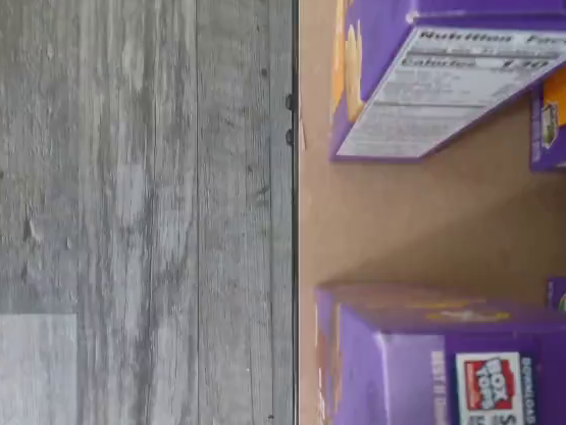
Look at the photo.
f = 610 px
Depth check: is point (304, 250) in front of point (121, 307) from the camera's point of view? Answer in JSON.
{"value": true}
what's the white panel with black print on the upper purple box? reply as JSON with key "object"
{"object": "nutrition facts label"}
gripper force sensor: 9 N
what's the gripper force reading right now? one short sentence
The gripper force sensor reads 9 N.
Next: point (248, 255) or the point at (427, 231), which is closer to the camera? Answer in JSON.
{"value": "point at (427, 231)"}
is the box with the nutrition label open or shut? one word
Shut
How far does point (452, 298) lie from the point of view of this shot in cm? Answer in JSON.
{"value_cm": 18.5}
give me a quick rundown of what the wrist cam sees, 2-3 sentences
The right side shows a tan surface with several purple food boxes on it, some cut off by the frame. The left side is grey wood-look planking with a lighter patch in the lower left corner. A thin dark edge runs between the two.
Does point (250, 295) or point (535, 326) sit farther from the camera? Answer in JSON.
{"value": "point (250, 295)"}
